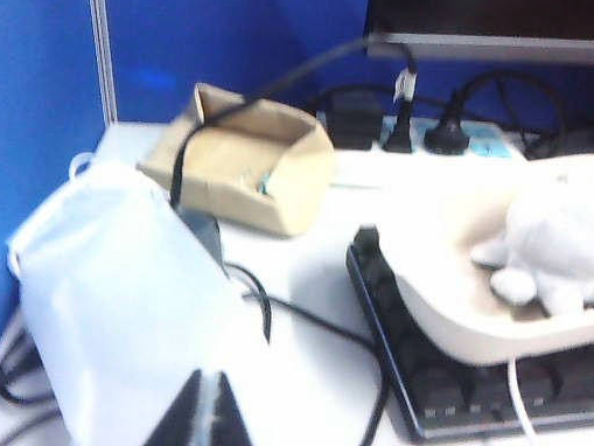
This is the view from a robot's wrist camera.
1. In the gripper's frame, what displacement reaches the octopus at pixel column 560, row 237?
Right: 159 mm / down: 82 mm / forward: 155 mm.
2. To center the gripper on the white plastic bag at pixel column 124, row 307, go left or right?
Left.
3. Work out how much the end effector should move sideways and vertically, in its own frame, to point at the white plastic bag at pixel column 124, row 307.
Left: 59 mm / down: 107 mm.
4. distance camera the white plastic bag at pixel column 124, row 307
260 mm.
